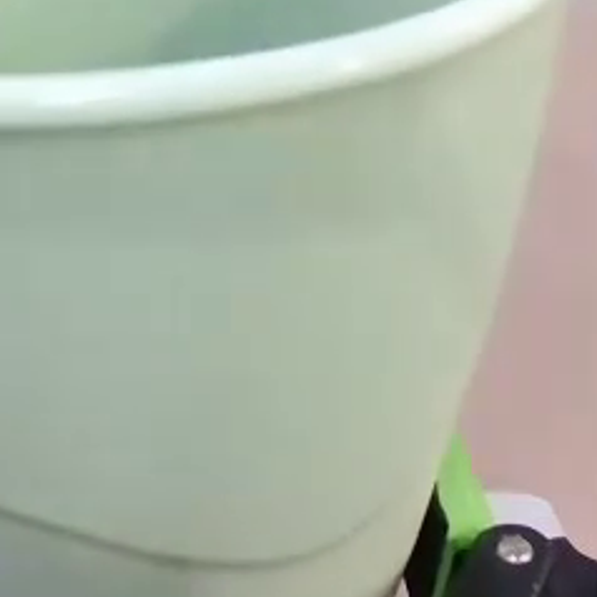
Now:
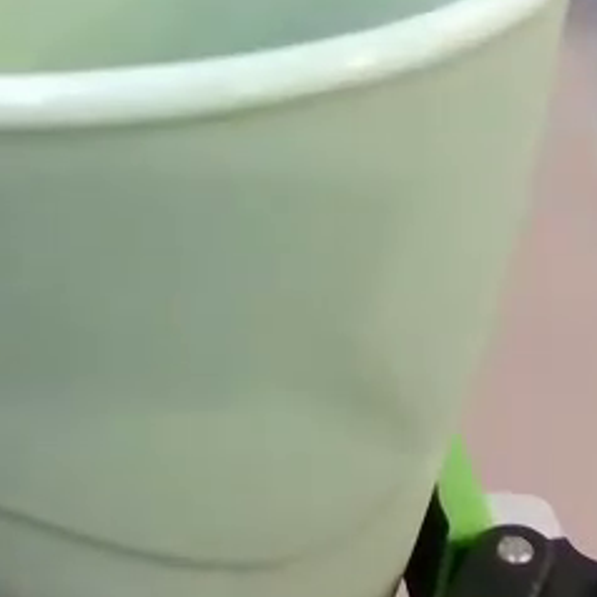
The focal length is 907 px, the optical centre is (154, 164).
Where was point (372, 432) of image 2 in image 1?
on the gripper
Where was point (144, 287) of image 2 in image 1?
moved
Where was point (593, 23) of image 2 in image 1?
out of view
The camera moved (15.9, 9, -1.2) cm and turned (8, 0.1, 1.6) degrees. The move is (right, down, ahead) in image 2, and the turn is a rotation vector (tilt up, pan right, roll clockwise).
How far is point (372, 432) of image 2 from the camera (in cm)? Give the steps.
Match in image 1: it moves with the camera, so can't triangulate
Estimated depth ≈ 7.5 cm
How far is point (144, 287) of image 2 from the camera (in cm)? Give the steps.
Match in image 1: it moved, so can't triangulate
Estimated depth ≈ 6.0 cm
